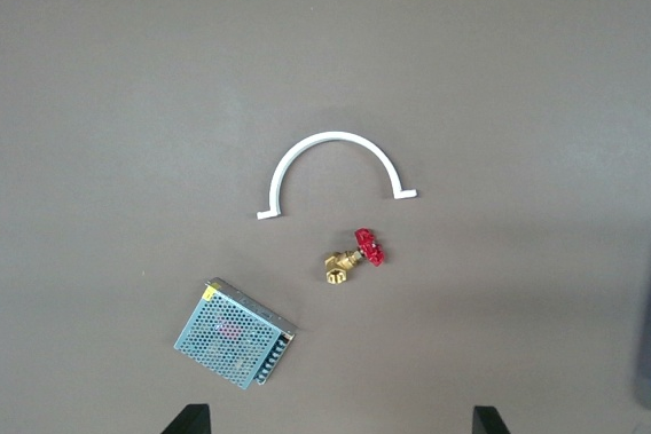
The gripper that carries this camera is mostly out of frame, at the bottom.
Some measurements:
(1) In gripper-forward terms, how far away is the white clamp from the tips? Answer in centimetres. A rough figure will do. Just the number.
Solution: 39
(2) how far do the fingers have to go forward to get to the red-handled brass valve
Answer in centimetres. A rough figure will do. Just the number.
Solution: 39
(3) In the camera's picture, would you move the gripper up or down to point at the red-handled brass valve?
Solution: up
